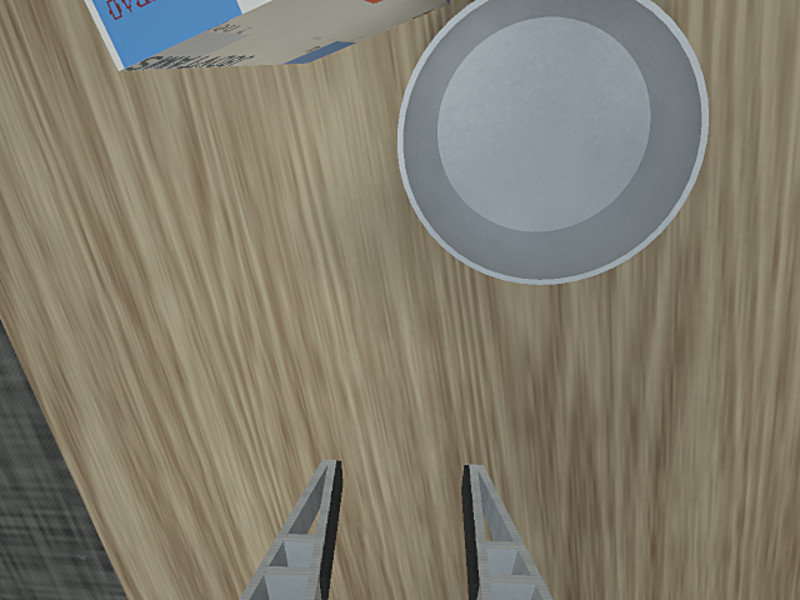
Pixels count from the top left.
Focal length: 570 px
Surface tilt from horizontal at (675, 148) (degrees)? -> 77°
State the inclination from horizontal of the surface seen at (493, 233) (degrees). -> 71°
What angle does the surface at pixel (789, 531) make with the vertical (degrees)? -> 90°
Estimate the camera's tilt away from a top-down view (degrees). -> 25°
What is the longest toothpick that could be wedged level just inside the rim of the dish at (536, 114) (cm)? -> 7.0 cm
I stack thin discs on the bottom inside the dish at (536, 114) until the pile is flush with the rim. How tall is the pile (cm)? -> 2.6 cm
